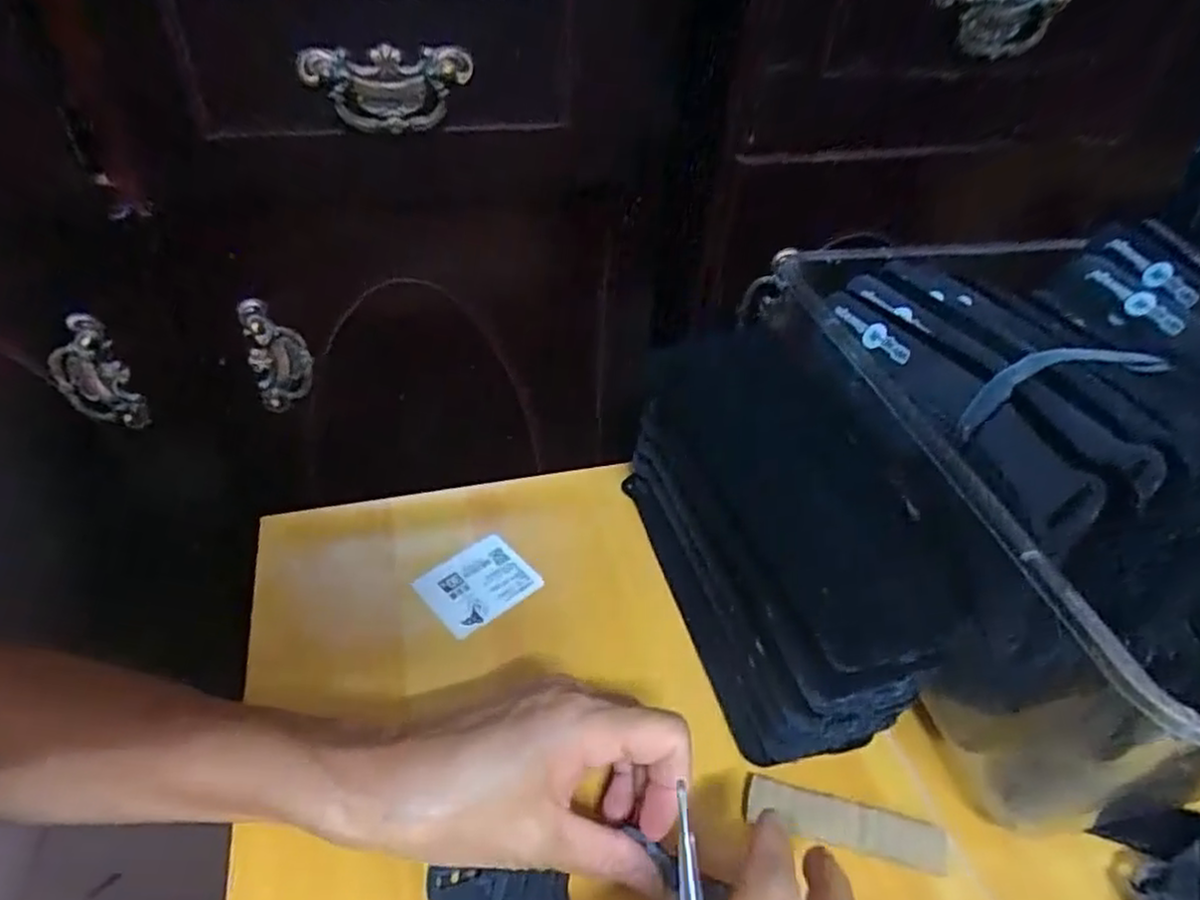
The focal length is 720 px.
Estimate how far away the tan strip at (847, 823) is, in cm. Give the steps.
Edge pixels: (743, 796), (950, 854)
True span ≈ 9.5 cm
Span in pixels = sqrt((950 - 743)^2 + (854 - 796)^2) = 215 px
Depth = focal length * true span / span in pixels = 720 * 9.5 / 215 = 31.8 cm
